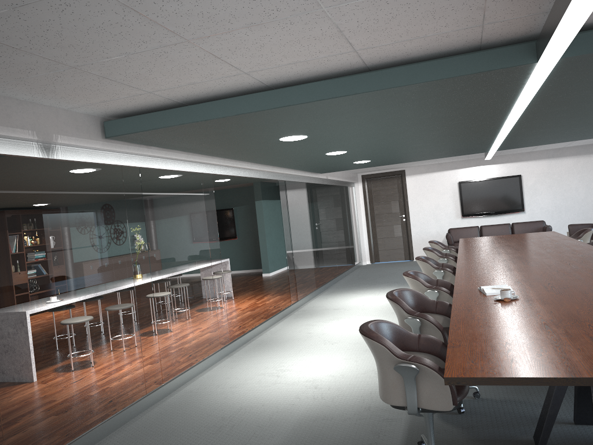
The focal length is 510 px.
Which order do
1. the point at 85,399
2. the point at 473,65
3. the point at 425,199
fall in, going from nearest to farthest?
1. the point at 473,65
2. the point at 85,399
3. the point at 425,199

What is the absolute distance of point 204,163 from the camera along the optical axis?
5.11 meters

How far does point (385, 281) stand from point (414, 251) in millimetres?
3081

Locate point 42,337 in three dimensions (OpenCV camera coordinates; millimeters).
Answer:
(-1521, 689, 3076)

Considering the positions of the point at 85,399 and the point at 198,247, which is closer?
the point at 85,399

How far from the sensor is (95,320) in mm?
3515

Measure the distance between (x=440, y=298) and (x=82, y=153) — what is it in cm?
297

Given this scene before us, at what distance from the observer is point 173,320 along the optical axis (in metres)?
4.42

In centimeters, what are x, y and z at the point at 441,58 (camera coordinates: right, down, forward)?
(81, -92, 288)

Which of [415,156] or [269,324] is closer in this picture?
[269,324]

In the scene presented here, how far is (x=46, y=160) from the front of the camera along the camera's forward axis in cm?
324

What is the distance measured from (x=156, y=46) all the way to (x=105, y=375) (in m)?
2.33

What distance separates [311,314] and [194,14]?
534 cm

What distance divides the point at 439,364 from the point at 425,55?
1.73 meters

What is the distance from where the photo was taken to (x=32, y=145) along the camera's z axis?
312 centimetres

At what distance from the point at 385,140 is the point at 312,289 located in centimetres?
362

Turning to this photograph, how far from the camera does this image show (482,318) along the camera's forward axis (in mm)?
2736

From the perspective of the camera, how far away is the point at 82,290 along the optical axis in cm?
343

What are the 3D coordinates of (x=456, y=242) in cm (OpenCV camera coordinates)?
(341, 43, 1094)

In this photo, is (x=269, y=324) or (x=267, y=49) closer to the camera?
(x=267, y=49)

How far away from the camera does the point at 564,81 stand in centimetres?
329

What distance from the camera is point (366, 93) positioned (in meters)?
3.04

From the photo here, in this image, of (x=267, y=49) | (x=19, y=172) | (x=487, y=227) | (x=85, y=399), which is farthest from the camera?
(x=487, y=227)
